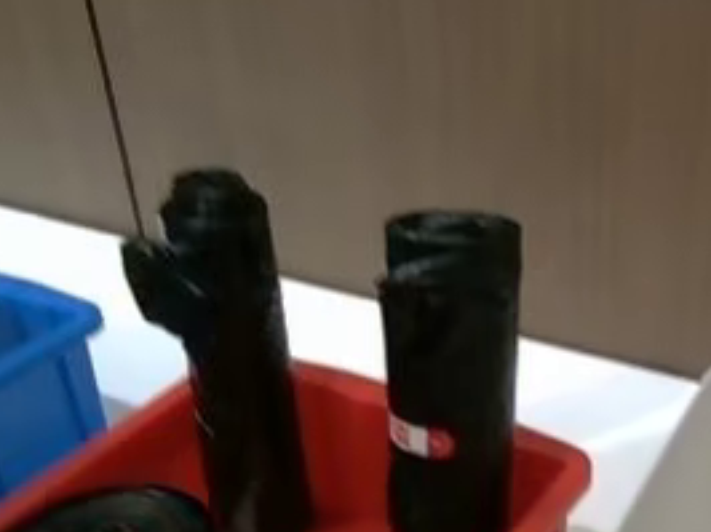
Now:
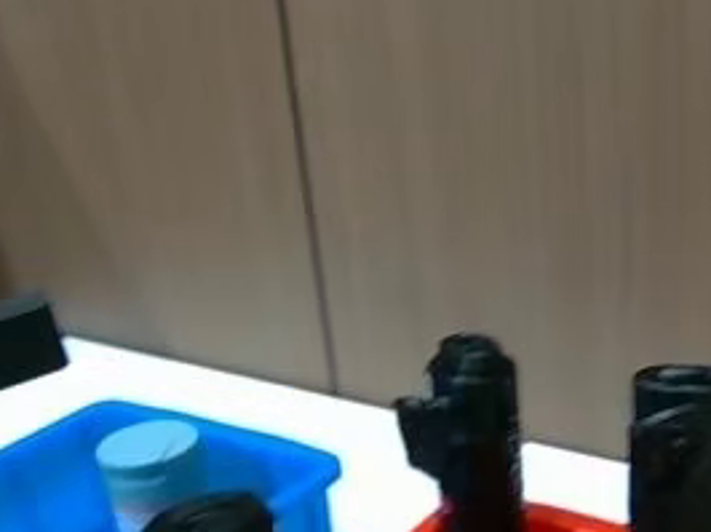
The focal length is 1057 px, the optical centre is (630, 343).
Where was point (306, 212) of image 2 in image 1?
[89, 28]
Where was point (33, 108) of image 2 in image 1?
out of view
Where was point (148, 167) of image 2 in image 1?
out of view
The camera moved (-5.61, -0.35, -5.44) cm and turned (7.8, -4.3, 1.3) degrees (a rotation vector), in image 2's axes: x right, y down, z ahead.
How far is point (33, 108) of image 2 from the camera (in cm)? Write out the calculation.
Match in image 1: out of view, so can't triangulate
Depth ≈ 78.8 cm
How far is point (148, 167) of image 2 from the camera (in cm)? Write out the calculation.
Match in image 1: out of view, so can't triangulate
Depth ≈ 76.4 cm
